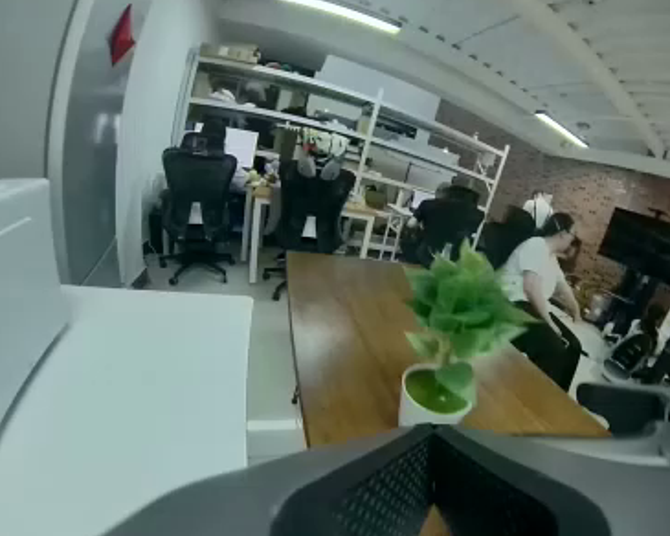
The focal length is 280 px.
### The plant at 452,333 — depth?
31.7 centimeters

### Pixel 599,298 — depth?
268.6 centimeters

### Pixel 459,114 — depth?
407.7 centimeters

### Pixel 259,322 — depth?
192.6 centimeters

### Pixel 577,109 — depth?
270.3 centimeters

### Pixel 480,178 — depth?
361.8 centimeters

